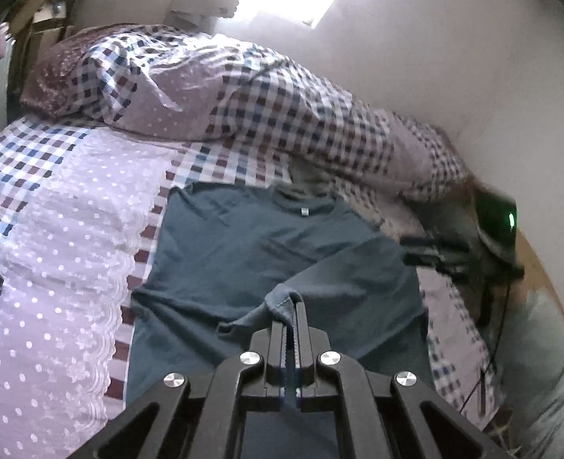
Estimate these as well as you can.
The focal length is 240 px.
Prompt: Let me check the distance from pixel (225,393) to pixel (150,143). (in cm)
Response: 57.9 centimeters

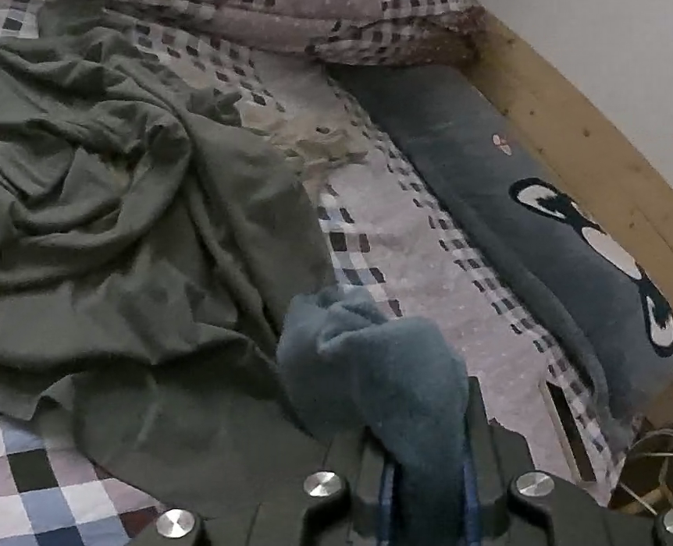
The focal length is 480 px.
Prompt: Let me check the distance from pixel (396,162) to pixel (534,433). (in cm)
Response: 61.0 centimeters

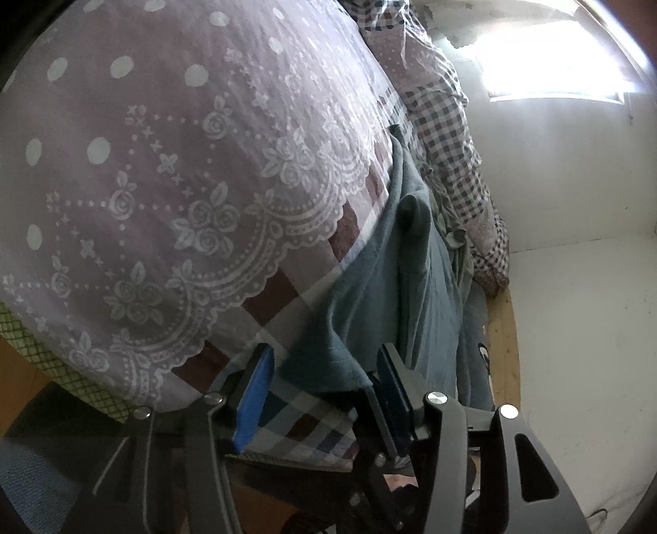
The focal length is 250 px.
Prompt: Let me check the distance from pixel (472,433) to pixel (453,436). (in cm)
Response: 1.5 centimeters

